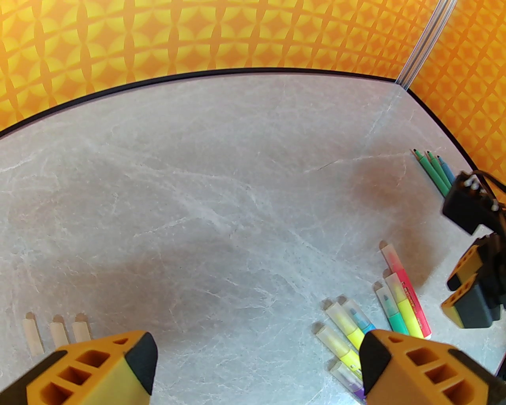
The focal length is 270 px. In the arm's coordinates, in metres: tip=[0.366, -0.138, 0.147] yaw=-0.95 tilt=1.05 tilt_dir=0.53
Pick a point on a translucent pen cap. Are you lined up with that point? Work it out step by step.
Translucent pen cap: pixel (334, 311)
Spot straight below the gripper: (213, 351)
Error right in the picture ≈ 0.115 m
Error up in the picture ≈ 0.034 m
Picture right, in the arm's axes = (cos(yaw), sin(yaw)) = (cos(-0.95), sin(-0.95)) = (0.582, -0.813)
Picture up, in the arm's axes = (-sin(yaw), cos(yaw)) = (0.813, 0.582)
Move = error right × picture right + error up × picture up = 0.115 × (0.582, -0.813) + 0.034 × (0.813, 0.582) = (0.095, -0.074) m
Target = tip + move = (0.366, -0.138) + (0.095, -0.074) = (0.461, -0.212) m
Distance to move = √(0.095² + (-0.074)²) = 0.120 m
Lined up (within 0.02 m)? 0.120 ≥ 0.02, so no
